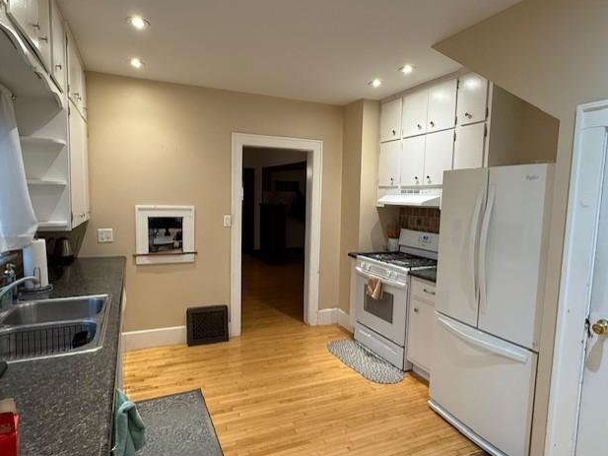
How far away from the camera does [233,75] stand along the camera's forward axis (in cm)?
320

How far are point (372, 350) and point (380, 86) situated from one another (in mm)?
2499

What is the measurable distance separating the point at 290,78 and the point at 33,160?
2.05 meters

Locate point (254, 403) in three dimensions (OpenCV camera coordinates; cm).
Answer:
(-36, 129, 268)

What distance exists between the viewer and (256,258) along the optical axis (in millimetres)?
8821

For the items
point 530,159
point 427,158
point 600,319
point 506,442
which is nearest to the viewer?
point 600,319

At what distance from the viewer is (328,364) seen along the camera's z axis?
131 inches

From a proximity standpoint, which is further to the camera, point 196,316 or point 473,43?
point 196,316

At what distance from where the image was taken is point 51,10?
1.86 meters

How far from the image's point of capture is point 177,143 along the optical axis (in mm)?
3495

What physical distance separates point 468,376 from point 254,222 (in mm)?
7385

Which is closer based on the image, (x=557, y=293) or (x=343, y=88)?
(x=557, y=293)

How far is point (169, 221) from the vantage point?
3.54 metres

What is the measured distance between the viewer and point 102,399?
3.55ft

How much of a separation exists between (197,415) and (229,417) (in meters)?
0.21

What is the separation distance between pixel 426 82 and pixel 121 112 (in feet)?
8.92

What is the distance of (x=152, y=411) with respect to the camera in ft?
8.27

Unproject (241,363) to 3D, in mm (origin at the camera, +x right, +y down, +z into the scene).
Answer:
(-561, 1225, 3293)

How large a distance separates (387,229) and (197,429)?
2656mm

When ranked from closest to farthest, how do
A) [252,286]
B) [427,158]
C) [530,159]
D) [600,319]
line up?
[600,319], [530,159], [427,158], [252,286]

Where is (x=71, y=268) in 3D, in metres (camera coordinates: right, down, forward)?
(-1.80, 0.31, 2.81)

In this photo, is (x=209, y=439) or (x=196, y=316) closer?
(x=209, y=439)

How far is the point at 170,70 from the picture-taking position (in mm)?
3096
